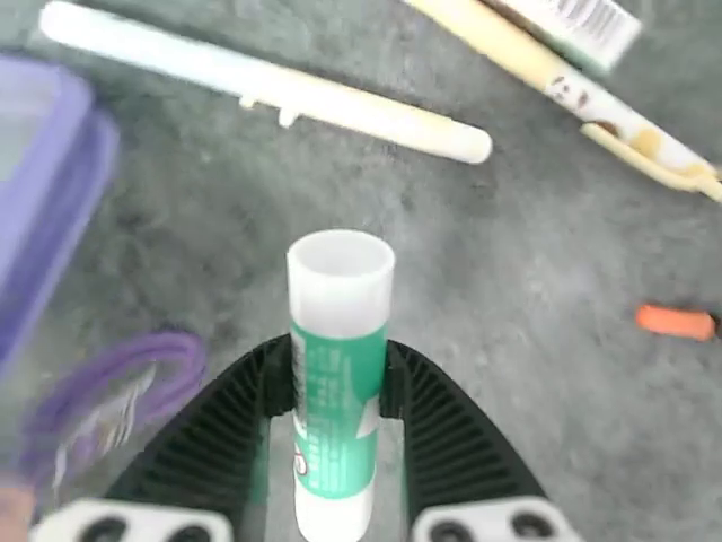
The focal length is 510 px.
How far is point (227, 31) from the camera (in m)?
0.161
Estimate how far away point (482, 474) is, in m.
0.086
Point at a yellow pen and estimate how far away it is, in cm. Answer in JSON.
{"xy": [564, 96], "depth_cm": 16.2}
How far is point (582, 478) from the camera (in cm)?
23.3
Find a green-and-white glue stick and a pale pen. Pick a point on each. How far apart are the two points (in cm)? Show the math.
Green-and-white glue stick: pixel (335, 350), depth: about 11.2 cm
Pale pen: pixel (258, 85), depth: about 15.9 cm
Difference across the image: about 8.0 cm
Depth difference = 15.9 - 11.2 = 4.7 cm
Total distance = sqrt(difference across the image^2 + depth difference^2) = sqrt(8.0^2 + 4.7^2) = 9.3 cm
